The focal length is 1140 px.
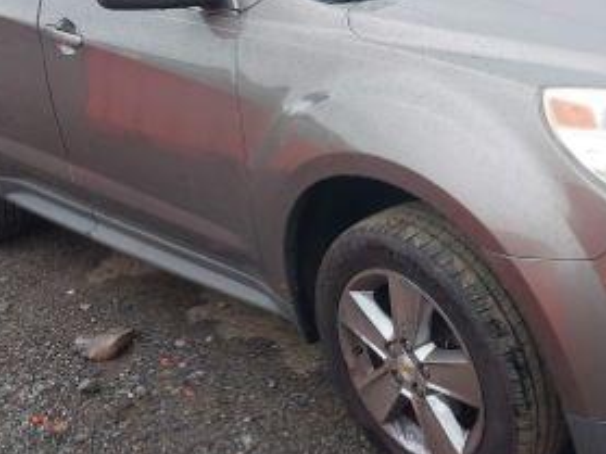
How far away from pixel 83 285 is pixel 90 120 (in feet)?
3.50

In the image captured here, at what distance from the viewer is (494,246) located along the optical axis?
7.94ft

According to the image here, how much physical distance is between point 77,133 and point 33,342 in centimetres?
86

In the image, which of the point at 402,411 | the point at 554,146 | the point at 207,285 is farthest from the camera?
the point at 207,285

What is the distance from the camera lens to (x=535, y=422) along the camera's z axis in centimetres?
253

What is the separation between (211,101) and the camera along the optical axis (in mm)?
3132

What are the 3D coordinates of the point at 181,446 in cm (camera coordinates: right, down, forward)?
(-34, 63, 337)

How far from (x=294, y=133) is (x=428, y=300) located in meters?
0.55

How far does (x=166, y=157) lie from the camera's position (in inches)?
133

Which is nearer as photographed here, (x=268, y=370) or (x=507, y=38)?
(x=507, y=38)

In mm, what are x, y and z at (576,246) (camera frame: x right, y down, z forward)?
(558, 40, 2302)

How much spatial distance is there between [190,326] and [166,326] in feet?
0.30

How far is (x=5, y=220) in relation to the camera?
4.88 meters

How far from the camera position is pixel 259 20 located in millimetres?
2988

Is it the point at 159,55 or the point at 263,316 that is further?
the point at 263,316

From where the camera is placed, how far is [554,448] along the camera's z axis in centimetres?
262

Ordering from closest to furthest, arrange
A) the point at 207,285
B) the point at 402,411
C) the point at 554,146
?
the point at 554,146 → the point at 402,411 → the point at 207,285

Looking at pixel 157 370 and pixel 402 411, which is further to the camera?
pixel 157 370

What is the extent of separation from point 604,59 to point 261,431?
154cm

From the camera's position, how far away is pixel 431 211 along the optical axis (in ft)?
8.64

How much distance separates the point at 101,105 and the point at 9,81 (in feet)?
2.16

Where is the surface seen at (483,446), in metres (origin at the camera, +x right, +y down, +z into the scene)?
(0.42, 0.51, 2.65)

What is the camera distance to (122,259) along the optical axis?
4.75 meters
